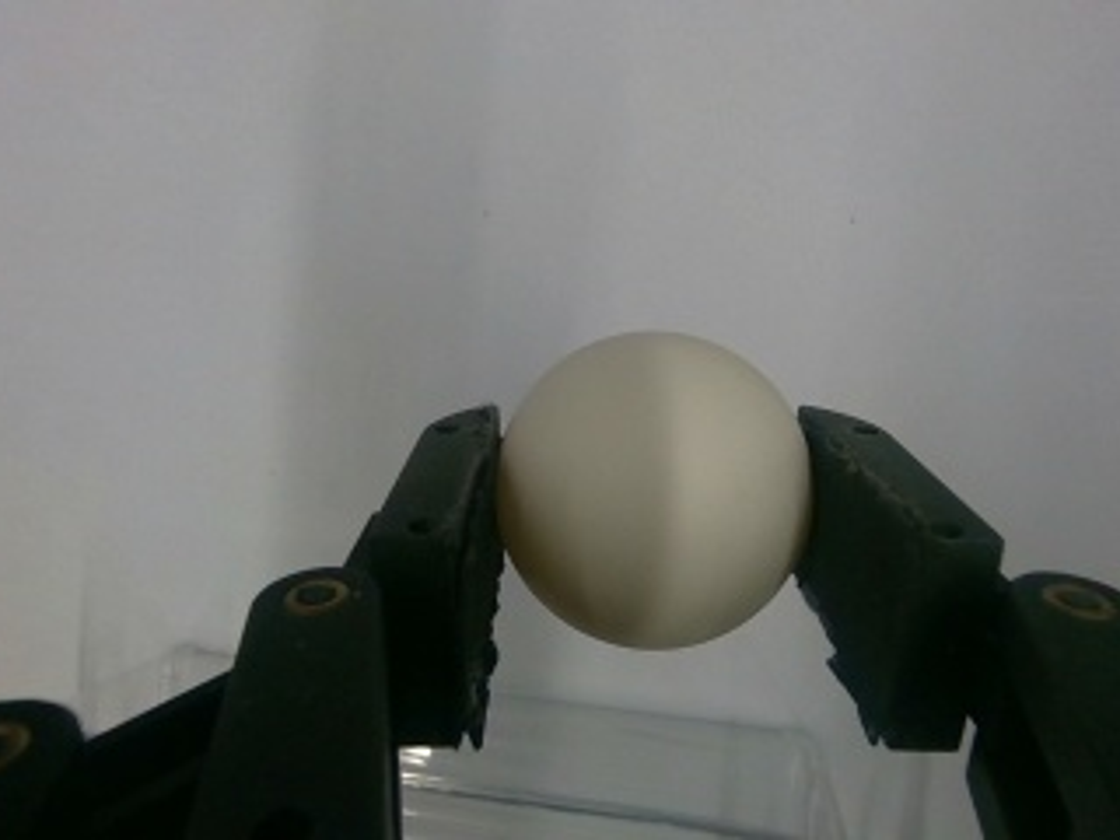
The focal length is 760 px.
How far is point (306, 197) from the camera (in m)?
0.29
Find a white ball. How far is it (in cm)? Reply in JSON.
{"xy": [656, 481], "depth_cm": 7.5}
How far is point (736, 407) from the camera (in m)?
0.08
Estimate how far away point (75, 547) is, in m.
0.32
